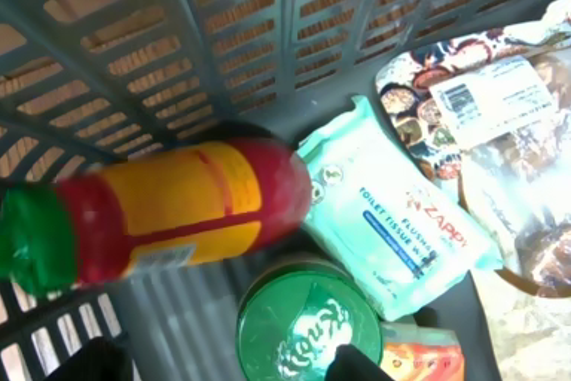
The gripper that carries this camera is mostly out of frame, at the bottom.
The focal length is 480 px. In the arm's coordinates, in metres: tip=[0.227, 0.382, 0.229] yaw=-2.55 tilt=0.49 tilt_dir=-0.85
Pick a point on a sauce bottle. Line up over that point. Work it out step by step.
Sauce bottle: pixel (165, 209)
Going straight down, the gripper lands at: (244, 260)
Gap right in the image ≈ -0.029 m
Gap up in the image ≈ 0.030 m
Image right, in the arm's axes = (cos(yaw), sin(yaw)) = (cos(-2.55), sin(-2.55)) = (-0.830, -0.558)
Image up, in the arm's axes = (-sin(yaw), cos(yaw)) = (0.558, -0.830)
Move = gap right * image right + gap up * image up = -0.029 * (-0.830, -0.558) + 0.030 * (0.558, -0.830) = (0.041, -0.009) m
Goal = tip + move = (0.227, 0.382) + (0.041, -0.009) = (0.268, 0.373) m
Distance to move = sqrt(0.041^2 + (-0.009)^2) = 0.042 m
Lined up already (within 0.02 m)? 0.042 >= 0.02, so no
